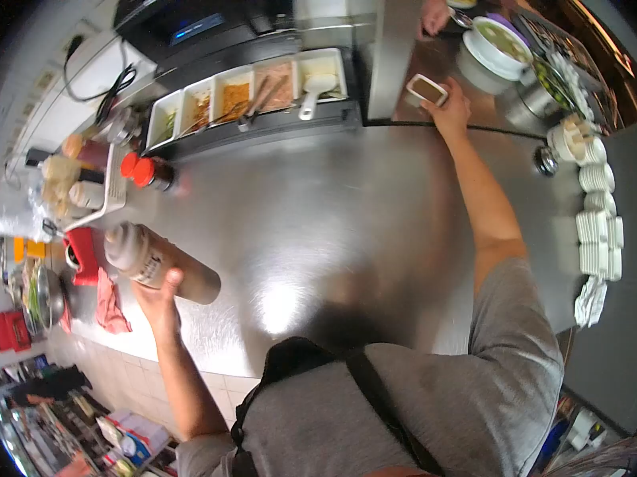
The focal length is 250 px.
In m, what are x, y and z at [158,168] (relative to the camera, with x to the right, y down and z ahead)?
(-0.394, -0.175, 0.493)

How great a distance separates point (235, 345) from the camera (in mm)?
469

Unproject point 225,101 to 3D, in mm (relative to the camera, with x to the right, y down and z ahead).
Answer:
(-207, -305, 453)

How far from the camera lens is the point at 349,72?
38.7cm

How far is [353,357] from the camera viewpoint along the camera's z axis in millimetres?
293

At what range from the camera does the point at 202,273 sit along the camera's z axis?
0.35 m

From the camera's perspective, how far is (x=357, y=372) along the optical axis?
0.837ft

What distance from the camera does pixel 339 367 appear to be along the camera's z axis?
0.911ft

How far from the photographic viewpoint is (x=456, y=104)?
353 millimetres

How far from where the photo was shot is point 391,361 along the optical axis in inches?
10.03

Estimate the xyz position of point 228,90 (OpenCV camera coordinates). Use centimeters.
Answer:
(-20.2, -33.2, 44.8)

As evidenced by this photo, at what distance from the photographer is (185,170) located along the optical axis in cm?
49.1
